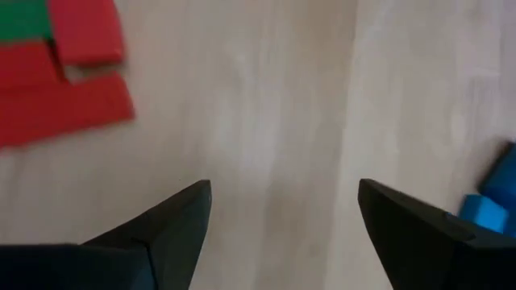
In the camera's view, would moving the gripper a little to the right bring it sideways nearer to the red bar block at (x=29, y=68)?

no

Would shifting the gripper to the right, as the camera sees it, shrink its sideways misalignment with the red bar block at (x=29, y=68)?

no

